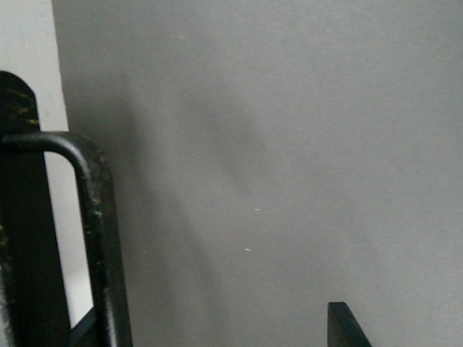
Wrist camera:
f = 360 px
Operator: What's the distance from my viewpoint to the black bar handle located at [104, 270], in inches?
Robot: Approx. 5.0in
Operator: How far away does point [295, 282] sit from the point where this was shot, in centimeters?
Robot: Approx. 27.2cm
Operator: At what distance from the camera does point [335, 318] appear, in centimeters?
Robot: Approx. 13.3cm
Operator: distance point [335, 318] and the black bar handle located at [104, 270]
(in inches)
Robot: Approx. 3.4in
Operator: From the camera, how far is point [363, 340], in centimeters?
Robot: Approx. 11.5cm
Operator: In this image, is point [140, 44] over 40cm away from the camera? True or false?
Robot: False
